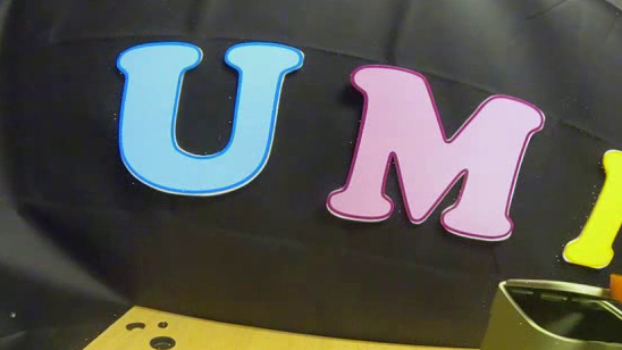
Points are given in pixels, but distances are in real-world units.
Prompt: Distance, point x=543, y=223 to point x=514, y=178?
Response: about 0.120 m

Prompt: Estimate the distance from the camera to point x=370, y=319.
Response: about 0.662 m

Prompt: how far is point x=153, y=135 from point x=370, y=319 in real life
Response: about 0.572 m

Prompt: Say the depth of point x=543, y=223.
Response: about 0.589 m

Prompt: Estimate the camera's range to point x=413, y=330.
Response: about 0.657 m

